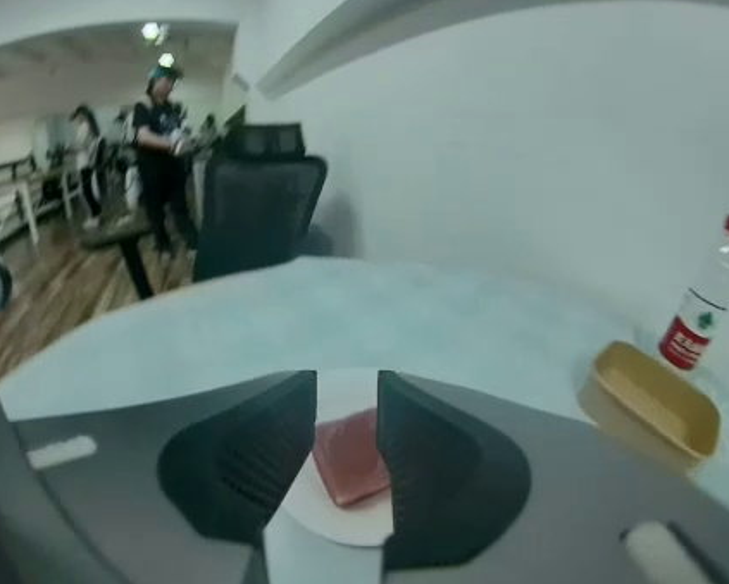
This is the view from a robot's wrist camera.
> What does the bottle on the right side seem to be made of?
The bottle seems to be made of clear plastic.
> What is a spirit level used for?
A spirit level is used to check whether a surface is perfectly horizontal or vertical.
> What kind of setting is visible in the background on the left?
It is an indoor room with a wood-look floor, ceiling lights and people standing around.
> What's the camera's distance to the meat located at (350, 459)? Use inches. Round it. Return JSON.
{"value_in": 7}
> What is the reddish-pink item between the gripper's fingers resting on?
It is resting on a round white plate.
> Range to the point at (535, 240)? Use inches. Round it. Return JSON.
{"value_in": 21}
